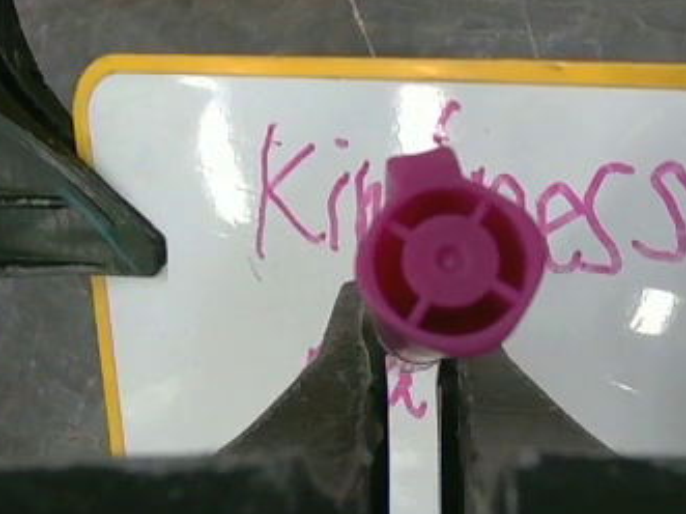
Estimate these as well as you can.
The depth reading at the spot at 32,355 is 43.9 centimetres.
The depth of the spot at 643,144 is 18.0 centimetres.
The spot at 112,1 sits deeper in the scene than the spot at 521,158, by 31.3 centimetres.
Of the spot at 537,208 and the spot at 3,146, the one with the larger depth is the spot at 3,146.
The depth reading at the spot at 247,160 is 24.2 centimetres.
